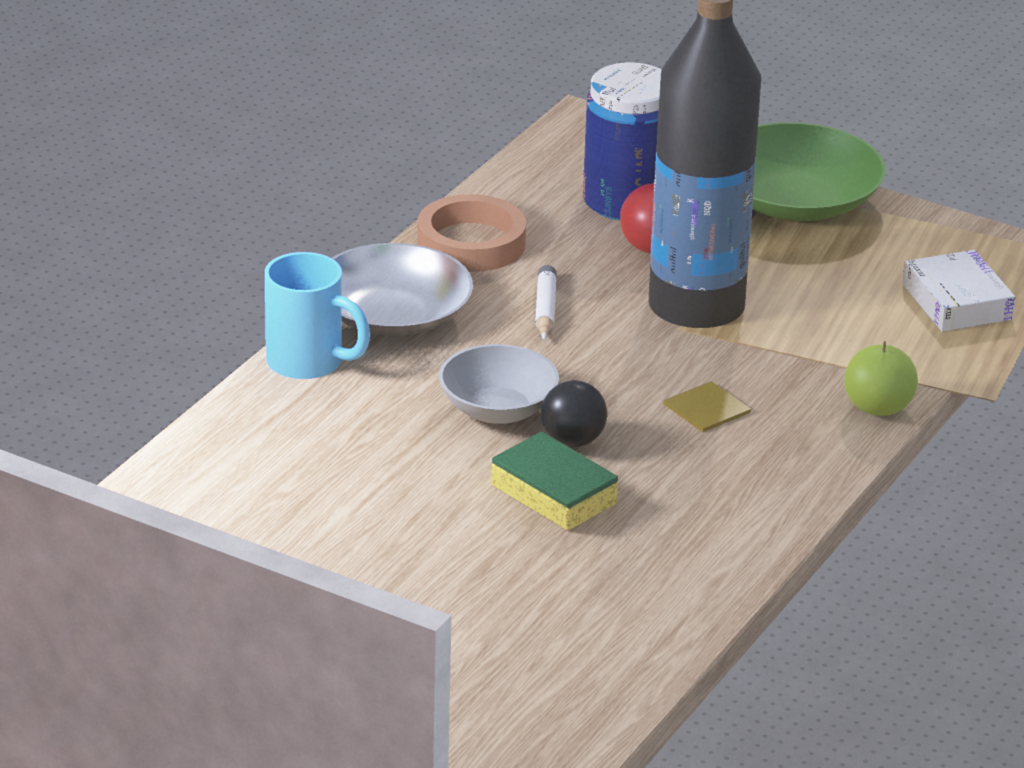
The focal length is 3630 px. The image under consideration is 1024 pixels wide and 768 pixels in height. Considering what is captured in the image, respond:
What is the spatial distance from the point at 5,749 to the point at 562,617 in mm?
497

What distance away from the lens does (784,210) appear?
11.074ft

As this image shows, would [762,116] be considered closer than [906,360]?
No

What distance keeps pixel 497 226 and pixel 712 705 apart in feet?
2.624

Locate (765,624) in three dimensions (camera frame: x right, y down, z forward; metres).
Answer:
(0.204, 0.194, 2.927)

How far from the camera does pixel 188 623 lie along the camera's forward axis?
2452 mm

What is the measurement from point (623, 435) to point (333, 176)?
1.877 meters

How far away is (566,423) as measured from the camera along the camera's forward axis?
3062mm

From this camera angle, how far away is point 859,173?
136.49 inches

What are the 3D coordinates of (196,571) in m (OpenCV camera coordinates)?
(-0.210, 0.125, 2.424)

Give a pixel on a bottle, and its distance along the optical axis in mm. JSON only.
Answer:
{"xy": [704, 174], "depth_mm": 3173}

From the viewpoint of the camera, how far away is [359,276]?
3297 millimetres

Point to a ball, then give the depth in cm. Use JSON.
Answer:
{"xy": [574, 413], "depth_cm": 306.0}

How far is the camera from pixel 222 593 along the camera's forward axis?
2421mm

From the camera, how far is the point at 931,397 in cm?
317.6

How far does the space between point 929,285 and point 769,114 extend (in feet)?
6.069

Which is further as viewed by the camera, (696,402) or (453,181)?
(453,181)

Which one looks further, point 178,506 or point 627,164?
point 627,164

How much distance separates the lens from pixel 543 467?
3.018m
